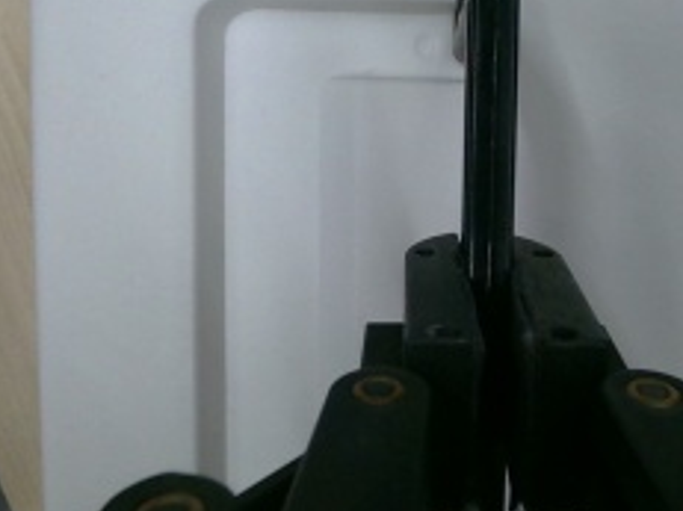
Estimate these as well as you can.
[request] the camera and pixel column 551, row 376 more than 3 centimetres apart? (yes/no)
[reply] Yes
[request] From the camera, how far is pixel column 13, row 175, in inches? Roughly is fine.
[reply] 10 inches
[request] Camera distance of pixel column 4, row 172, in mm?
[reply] 262 millimetres
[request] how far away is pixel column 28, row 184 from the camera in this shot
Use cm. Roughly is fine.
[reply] 26 centimetres
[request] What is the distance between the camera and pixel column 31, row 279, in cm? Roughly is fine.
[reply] 26 centimetres
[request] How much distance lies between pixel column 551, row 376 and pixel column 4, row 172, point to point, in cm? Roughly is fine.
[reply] 25 centimetres
